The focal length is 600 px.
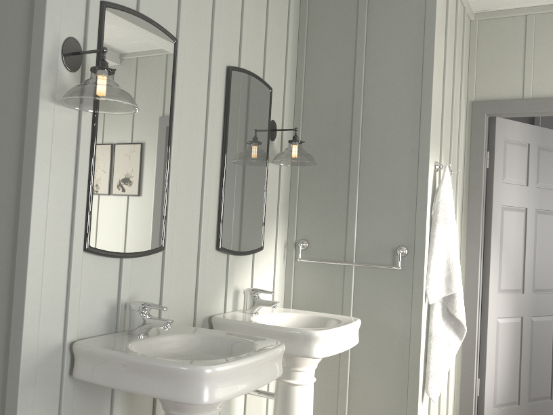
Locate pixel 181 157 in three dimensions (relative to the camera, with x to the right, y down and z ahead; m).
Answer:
(-0.39, -0.20, 2.42)

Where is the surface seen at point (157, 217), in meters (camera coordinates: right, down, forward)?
(-0.45, 0.04, 2.27)

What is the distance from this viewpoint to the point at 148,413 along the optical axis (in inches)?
89.9

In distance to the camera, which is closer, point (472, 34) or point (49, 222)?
point (49, 222)

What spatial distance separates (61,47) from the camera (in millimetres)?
1842

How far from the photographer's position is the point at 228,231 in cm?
273

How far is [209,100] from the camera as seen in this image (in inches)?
101

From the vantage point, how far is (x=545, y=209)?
164 inches

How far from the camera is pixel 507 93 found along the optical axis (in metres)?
3.84

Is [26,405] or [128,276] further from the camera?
[128,276]

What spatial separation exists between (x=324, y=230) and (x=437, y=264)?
0.61m

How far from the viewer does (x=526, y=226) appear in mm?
4068

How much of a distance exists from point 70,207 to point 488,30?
3.08m

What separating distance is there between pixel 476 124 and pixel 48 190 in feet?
9.56

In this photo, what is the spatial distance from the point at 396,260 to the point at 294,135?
0.81m

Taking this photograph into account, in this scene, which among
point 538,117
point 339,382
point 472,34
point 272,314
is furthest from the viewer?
point 538,117

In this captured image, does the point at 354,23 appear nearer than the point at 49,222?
No

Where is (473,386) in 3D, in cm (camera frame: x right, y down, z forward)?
(124, 112, 380)

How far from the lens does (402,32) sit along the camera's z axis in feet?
10.2

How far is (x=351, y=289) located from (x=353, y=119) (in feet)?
2.95

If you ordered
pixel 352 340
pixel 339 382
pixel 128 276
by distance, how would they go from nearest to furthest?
pixel 128 276
pixel 352 340
pixel 339 382

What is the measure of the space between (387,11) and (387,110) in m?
0.53

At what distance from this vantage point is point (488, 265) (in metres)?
3.87
